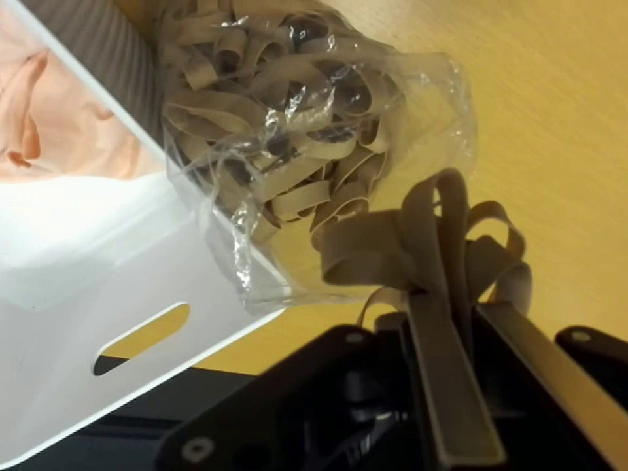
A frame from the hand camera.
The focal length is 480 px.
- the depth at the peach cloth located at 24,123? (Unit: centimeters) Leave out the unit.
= 33.0
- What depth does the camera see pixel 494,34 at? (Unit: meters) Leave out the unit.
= 0.414
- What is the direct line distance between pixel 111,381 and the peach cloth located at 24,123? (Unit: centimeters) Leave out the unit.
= 20.3
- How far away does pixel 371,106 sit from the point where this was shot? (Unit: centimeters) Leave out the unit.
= 23.8
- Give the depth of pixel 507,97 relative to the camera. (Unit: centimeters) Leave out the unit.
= 45.7
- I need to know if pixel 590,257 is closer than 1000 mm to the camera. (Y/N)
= Y
